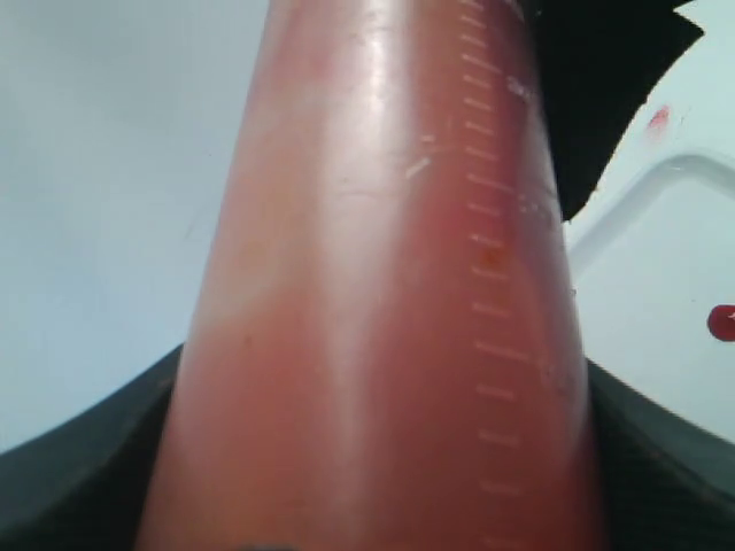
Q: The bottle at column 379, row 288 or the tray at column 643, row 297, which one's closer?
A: The bottle
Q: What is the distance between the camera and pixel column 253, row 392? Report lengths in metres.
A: 0.076 metres
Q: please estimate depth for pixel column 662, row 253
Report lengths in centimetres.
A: 36.0 centimetres
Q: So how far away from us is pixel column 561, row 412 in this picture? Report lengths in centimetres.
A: 8.3 centimetres
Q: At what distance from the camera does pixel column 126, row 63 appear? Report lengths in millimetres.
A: 440 millimetres
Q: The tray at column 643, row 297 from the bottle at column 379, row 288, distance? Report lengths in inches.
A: 12.9 inches
